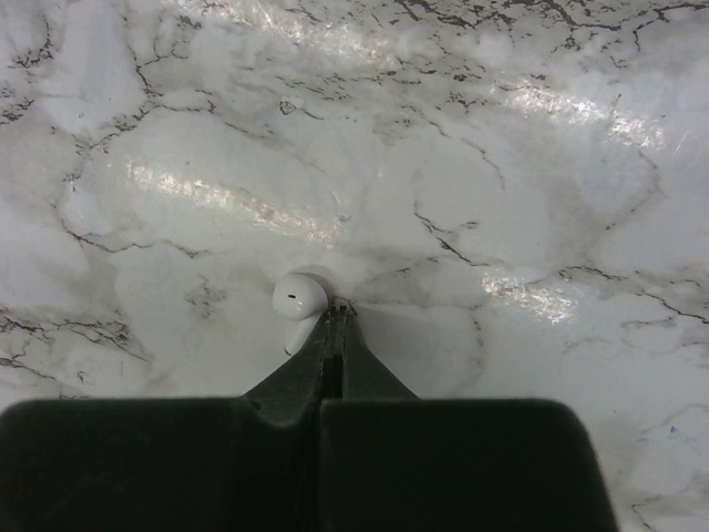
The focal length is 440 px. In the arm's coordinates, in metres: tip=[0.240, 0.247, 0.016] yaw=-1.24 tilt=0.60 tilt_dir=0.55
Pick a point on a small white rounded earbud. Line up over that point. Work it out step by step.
Small white rounded earbud: at (299, 299)
Going straight down, the gripper lands at: (341, 321)
Gap right in the image ≈ -0.014 m
Gap up in the image ≈ 0.010 m
Image right, in the arm's axes = (cos(yaw), sin(yaw)) = (cos(-1.24), sin(-1.24)) = (0.325, -0.946)
Image up, in the arm's axes = (-sin(yaw), cos(yaw)) = (0.946, 0.325)
Move = gap right × image right + gap up × image up = -0.014 × (0.325, -0.946) + 0.010 × (0.946, 0.325) = (0.005, 0.016) m
New position = tip + move = (0.240, 0.247) + (0.005, 0.016) = (0.245, 0.263) m
Distance to move = √(0.005² + 0.016²) = 0.017 m
Lined up already (within 0.02 m)? 0.017 < 0.02, so yes
